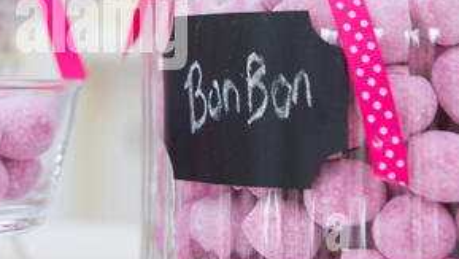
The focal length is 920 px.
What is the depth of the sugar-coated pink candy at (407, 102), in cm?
34.1
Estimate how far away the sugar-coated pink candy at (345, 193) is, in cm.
35.0
